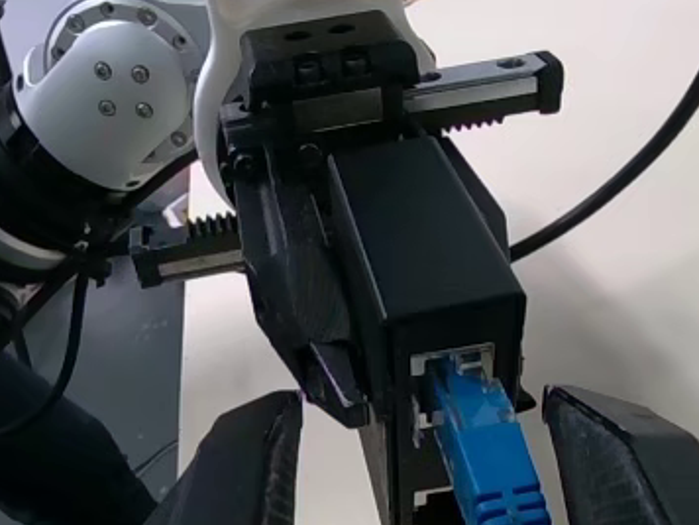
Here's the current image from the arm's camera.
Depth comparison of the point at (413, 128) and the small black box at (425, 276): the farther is the point at (413, 128).
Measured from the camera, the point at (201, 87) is 7.1 inches away.
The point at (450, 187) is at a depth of 4.9 inches.
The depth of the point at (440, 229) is 4.6 inches.
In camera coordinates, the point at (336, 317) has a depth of 4.9 inches.
